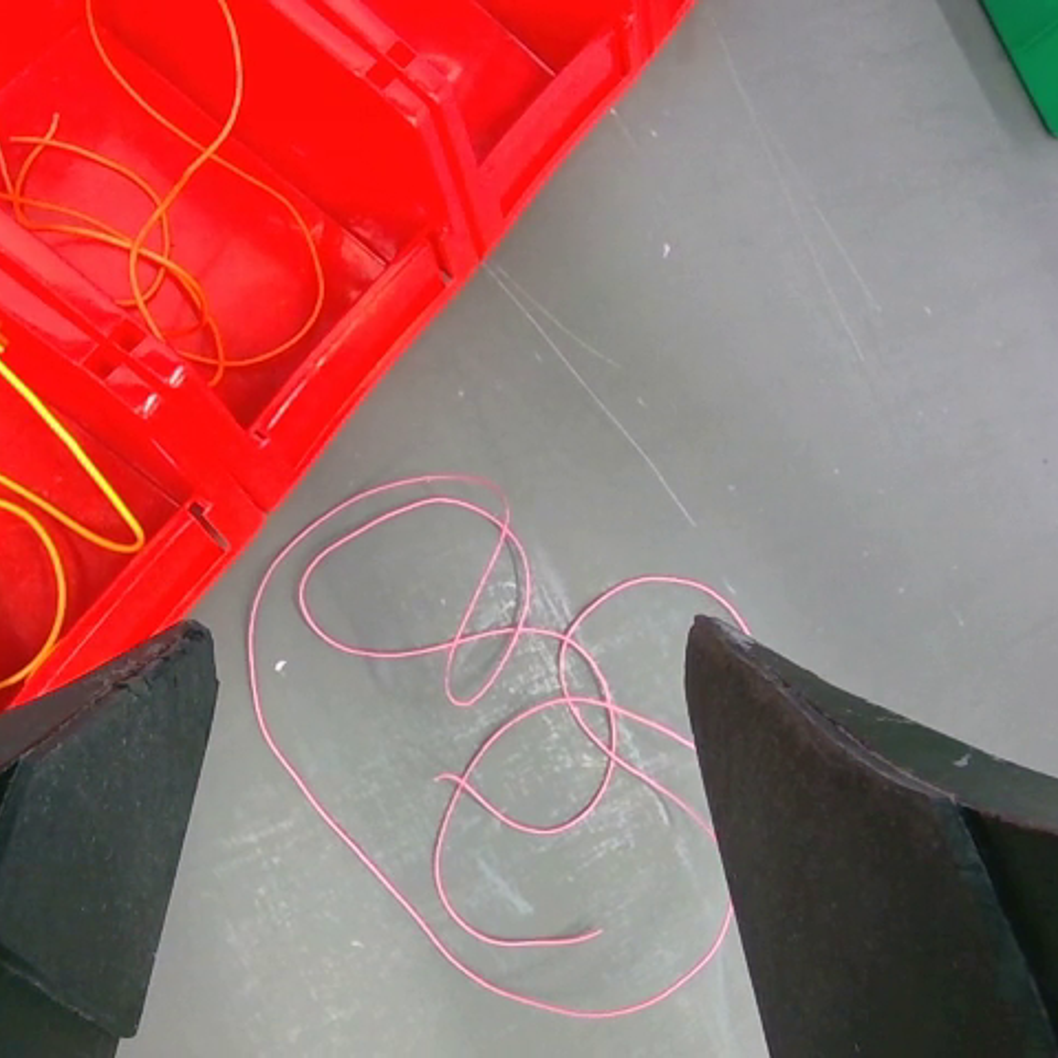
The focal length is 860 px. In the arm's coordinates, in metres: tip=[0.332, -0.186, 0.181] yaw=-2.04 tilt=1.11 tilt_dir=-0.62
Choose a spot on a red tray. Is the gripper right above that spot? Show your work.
Red tray: at (408, 120)
Going straight down, the gripper lands at: (324, 680)
Offset right in the image ≈ 0.010 m
Offset up in the image ≈ 0.163 m
Image right, in the arm's axes = (cos(yaw), sin(yaw)) = (cos(-2.04), sin(-2.04)) = (-0.452, -0.892)
Image up, in the arm's axes = (-sin(yaw), cos(yaw)) = (0.892, -0.452)
Move = offset right * image right + offset up * image up = 0.010 * (-0.452, -0.892) + 0.163 * (0.892, -0.452) = (0.141, -0.083) m
Target = tip + move = (0.332, -0.186) + (0.141, -0.083) = (0.473, -0.269) m
Distance to move = sqrt(0.141^2 + (-0.083)^2) = 0.164 m
Lined up (within 0.02 m)? 0.164 >= 0.02, so no
